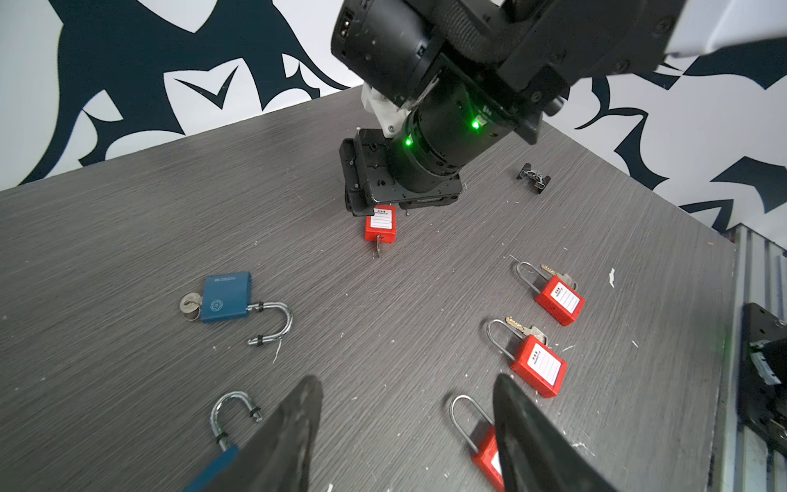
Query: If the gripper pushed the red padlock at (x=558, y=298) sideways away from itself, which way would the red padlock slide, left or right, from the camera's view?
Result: Right
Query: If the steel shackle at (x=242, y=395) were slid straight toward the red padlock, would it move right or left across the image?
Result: Right
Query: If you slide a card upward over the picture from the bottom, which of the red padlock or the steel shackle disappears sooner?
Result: The steel shackle
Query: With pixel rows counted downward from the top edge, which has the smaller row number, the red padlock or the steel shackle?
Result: The red padlock
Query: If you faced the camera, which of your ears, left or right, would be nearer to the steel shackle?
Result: Right
